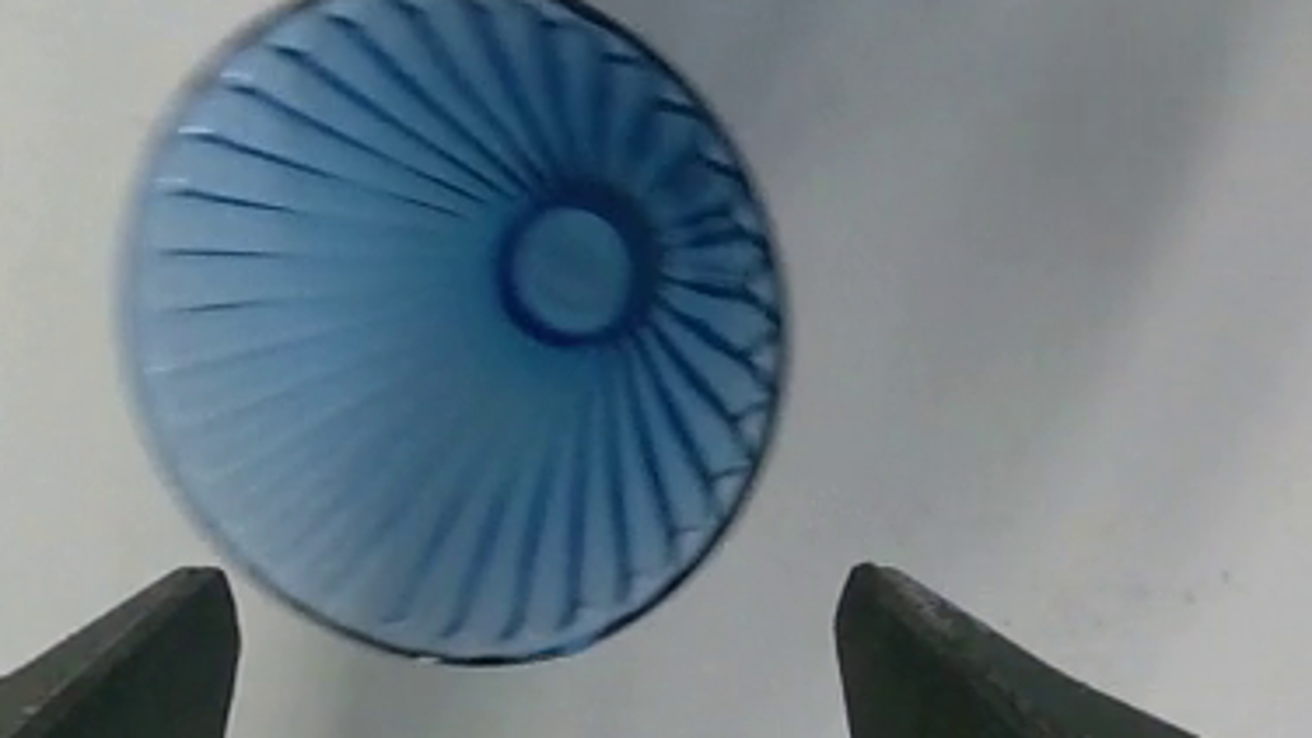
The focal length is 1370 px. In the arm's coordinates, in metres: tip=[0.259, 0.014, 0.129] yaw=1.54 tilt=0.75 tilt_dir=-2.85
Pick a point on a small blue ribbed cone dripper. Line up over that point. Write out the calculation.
Small blue ribbed cone dripper: pixel (453, 306)
Where the gripper would land: (630, 496)
Offset right in the picture ≈ -0.043 m
Offset up in the picture ≈ 0.023 m
Picture right, in the arm's axes = (cos(yaw), sin(yaw)) = (cos(1.54), sin(1.54)) = (0.031, 1.000)
Picture up, in the arm's axes = (-sin(yaw), cos(yaw)) = (-1.000, 0.031)
Move = offset right × picture right + offset up × picture up = -0.043 × (0.031, 1.000) + 0.023 × (-1.000, 0.031) = (-0.024, -0.042) m
Goal = tip + move = (0.259, 0.014) + (-0.024, -0.042) = (0.235, -0.028) m
Length of the move = √((-0.024)² + (-0.042)²) = 0.048 m
Lined up before the move (within 0.02 m)? 0.048 ≥ 0.02, so no
